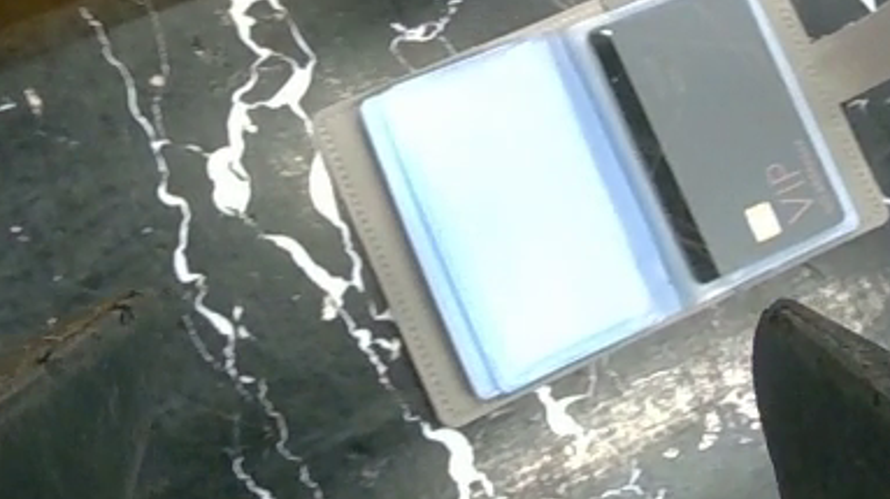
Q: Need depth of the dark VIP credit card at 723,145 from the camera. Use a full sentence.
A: The camera is separated from the dark VIP credit card at 723,145 by 31.4cm.
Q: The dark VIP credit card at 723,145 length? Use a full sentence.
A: Based on the photo, the length of the dark VIP credit card at 723,145 is estimated at 8.7cm.
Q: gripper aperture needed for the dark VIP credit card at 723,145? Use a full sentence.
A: Side to side, the width of the dark VIP credit card at 723,145 is about 5.4cm.
